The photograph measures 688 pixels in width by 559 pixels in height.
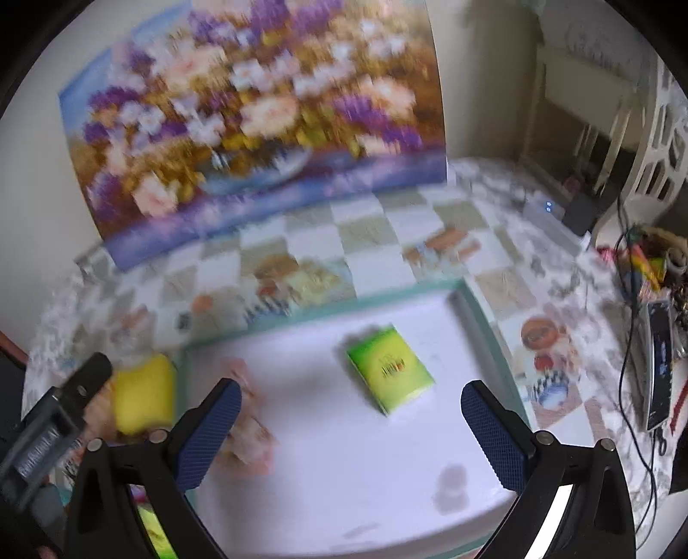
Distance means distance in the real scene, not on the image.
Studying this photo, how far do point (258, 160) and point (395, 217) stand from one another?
7.87 inches

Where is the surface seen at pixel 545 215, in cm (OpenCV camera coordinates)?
(28.0, -12.4, 28.6)

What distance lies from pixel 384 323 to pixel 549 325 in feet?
0.62

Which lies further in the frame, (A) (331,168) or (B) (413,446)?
(A) (331,168)

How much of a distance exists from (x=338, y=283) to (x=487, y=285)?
6.54 inches

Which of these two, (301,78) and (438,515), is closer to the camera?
(438,515)

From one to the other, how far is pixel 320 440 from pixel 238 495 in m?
0.10

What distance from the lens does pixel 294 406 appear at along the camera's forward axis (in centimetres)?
21.7

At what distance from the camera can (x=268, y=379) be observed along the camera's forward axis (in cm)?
23.1

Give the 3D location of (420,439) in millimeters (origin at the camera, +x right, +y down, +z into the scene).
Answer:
(59, 113, 192)

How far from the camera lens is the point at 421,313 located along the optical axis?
9.93 inches

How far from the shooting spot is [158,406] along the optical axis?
195 millimetres

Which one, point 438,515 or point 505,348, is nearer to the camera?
point 438,515

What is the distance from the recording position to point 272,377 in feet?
0.76

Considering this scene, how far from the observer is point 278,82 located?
0.779ft

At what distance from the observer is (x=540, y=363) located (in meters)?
0.21

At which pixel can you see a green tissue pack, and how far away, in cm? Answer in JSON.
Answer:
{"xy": [388, 370], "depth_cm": 20.2}

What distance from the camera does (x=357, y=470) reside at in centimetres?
18.4
